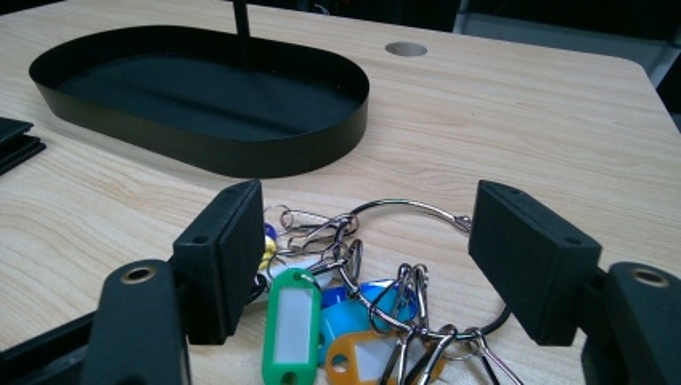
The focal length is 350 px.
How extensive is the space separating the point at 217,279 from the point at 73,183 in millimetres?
211

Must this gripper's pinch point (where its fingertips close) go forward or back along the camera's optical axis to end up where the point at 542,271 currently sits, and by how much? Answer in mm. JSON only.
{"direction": "back", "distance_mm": 40}

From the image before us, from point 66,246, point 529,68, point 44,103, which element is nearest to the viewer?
point 66,246

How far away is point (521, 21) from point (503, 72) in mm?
1301

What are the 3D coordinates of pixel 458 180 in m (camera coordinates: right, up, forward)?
(0.078, 0.008, 0.230)

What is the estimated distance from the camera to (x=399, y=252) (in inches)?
7.23

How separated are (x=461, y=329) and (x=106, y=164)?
24.0cm

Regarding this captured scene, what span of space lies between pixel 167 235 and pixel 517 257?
0.17 metres

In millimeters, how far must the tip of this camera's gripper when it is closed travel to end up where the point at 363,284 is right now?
59

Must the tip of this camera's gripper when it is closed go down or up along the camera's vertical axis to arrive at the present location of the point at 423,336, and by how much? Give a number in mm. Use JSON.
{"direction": "down", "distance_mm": 50}

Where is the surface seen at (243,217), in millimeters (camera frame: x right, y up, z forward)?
(-23, -6, 83)

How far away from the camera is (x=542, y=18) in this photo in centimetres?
140.0

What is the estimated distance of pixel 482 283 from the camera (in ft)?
0.56

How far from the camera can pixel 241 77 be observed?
0.34 m

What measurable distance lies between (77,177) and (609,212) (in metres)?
0.34

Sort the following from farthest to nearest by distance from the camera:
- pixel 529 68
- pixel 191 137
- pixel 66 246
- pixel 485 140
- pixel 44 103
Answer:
pixel 529 68 → pixel 44 103 → pixel 485 140 → pixel 191 137 → pixel 66 246

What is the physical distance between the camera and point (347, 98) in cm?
30.5

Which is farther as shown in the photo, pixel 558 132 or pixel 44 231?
pixel 558 132

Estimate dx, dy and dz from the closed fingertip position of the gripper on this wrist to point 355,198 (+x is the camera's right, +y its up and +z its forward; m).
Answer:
(0.001, 0.003, 0.103)

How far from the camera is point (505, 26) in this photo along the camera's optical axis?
4.695 feet

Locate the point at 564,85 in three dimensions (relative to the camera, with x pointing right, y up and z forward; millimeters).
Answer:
(222, 106, 343)

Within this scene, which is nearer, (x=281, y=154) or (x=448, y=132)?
(x=281, y=154)

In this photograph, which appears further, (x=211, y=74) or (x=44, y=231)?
(x=211, y=74)

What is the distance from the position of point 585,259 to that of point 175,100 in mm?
319

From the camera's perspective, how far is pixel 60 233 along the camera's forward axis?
0.620 ft

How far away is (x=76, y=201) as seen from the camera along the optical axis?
0.683 feet

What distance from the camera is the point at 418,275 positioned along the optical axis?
157mm
